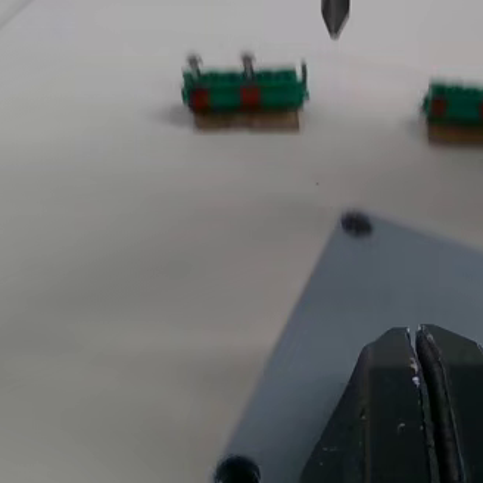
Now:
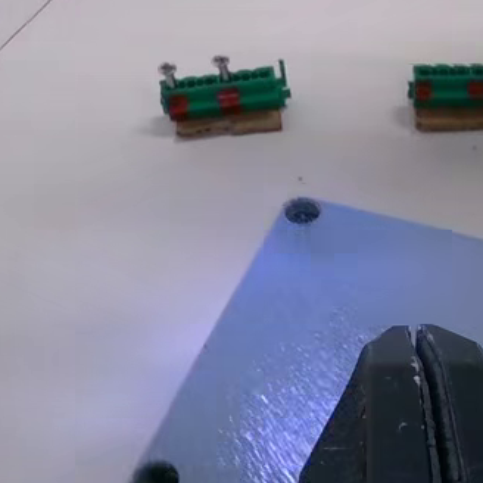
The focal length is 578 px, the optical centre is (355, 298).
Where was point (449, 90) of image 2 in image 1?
[462, 109]
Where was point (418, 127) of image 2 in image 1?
[430, 140]
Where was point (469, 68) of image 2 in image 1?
[482, 90]
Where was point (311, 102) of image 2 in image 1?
[327, 106]
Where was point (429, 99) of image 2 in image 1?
[443, 116]
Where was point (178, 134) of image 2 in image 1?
[197, 127]
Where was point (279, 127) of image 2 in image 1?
[296, 128]
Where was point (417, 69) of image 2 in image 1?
[433, 87]
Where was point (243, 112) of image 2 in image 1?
[262, 111]
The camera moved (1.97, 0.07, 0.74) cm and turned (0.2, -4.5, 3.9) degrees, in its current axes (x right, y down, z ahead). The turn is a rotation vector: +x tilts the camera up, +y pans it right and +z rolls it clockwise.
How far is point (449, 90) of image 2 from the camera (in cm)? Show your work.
Match in image 1: (462, 109)
Lens distortion: small
Corrected for the turn = (462, 109) rotated by (-0.2, 4.5, -3.9) degrees = (496, 100)
Parallax in x = 496 - 449 = 47 px
Pixels from centre = 496 - 355 = 141 px
Depth = (focal length · move right - pixels from centre · move ahead) / parallax = (578 · 1.97 - 141 · 0.74) / 47 = (1138.66 - 104.34) / 47 = 1034.32 / 47 = 22.0 cm
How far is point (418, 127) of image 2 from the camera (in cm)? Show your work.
Match in image 1: (430, 140)
Lens distortion: small
Corrected for the turn = (430, 140) rotated by (-0.2, 4.5, -3.9) degrees = (466, 134)
Parallax in x = 466 - 418 = 48 px
Pixels from centre = 466 - 355 = 111 px
Depth = (focal length · move right - pixels from centre · move ahead) / parallax = (578 · 1.97 - 111 · 0.74) / 48 = (1138.66 - 82.14) / 48 = 1056.52 / 48 = 22.0 cm
